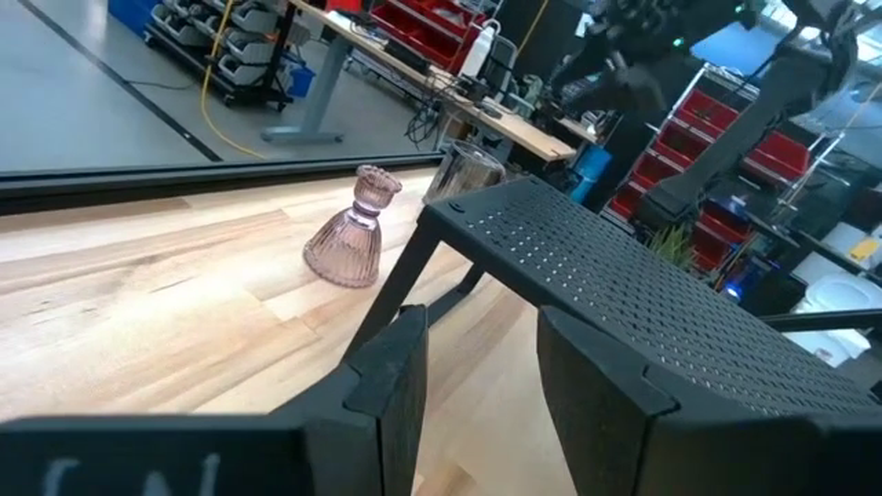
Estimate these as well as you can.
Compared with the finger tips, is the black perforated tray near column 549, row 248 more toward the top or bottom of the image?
Top.
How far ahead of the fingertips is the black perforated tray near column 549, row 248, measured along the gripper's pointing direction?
Roughly 152 mm.
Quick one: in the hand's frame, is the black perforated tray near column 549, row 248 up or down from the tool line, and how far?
Down by 33 mm.
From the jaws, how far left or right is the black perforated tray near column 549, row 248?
Right by 51 mm.
